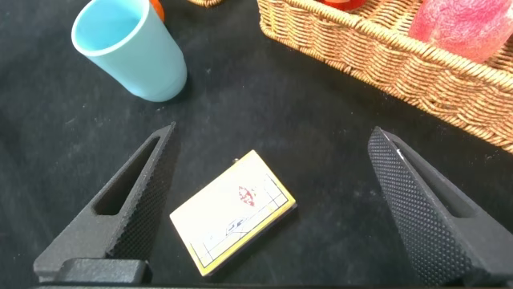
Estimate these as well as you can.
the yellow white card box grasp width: 6.2 centimetres
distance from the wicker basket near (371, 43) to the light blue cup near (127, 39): 20.5 centimetres
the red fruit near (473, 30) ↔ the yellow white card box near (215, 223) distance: 24.6 centimetres
